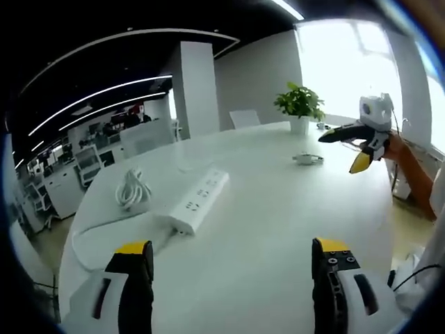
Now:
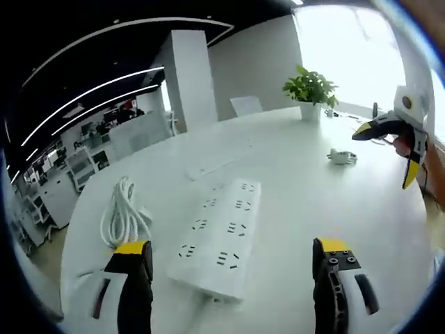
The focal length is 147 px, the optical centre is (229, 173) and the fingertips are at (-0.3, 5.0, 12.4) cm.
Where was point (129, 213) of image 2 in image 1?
[138, 186]
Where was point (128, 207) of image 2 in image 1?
[137, 181]
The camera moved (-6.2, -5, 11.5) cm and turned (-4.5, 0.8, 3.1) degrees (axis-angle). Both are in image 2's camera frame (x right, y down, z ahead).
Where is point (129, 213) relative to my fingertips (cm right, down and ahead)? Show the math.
Same point in image 1: (138, 186)
Lens distortion: too large to triangulate
Depth ~ 20.5 cm
Right of the camera ~ -17.2 cm
Down from the camera ~ 6.9 cm
From the fingertips = (right, down, depth) - fingertips = (-17.2, 6.9, 20.5) - (-0.3, 5.0, 12.4) = (-16.9, 1.9, 8.1) cm
Between the fingers? no
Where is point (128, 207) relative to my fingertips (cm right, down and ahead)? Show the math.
Same point in image 1: (137, 181)
Lens distortion: too large to triangulate
Depth ~ 21.3 cm
Right of the camera ~ -18.0 cm
Down from the camera ~ 6.1 cm
From the fingertips = (right, down, depth) - fingertips = (-18.0, 6.1, 21.3) - (-0.3, 5.0, 12.4) = (-17.7, 1.1, 8.9) cm
Between the fingers? no
